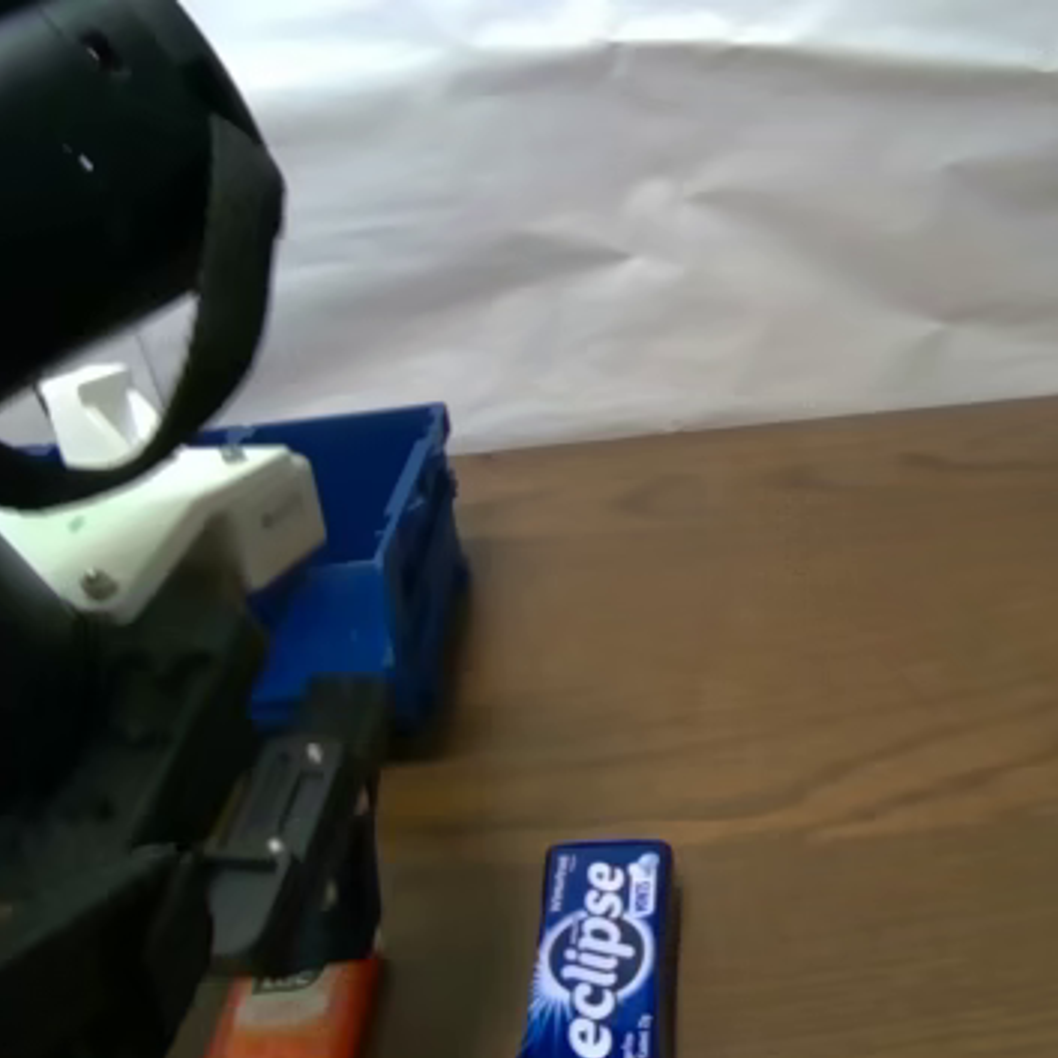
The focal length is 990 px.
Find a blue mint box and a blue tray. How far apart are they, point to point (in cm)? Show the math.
Blue mint box: at (606, 939), depth ~ 26.7 cm
Blue tray: at (394, 529), depth ~ 36.8 cm
Difference across the image ~ 14.3 cm
Depth difference = 36.8 - 26.7 = 10.1 cm
Total distance = sqrt(difference across the image**2 + depth difference**2) = sqrt(14.3**2 + 10.1**2) = 17.5 cm
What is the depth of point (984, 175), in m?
0.56
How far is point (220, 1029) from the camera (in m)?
0.26
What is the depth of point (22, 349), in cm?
14.6
